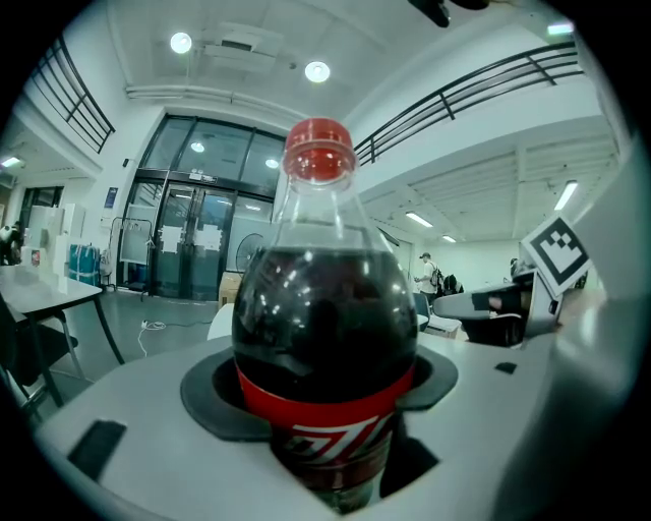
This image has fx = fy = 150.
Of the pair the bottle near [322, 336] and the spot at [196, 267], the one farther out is the spot at [196, 267].
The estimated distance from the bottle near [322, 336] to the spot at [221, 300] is 303 cm.
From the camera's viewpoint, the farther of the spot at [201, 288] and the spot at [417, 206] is the spot at [417, 206].
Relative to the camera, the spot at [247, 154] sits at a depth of 315 cm.
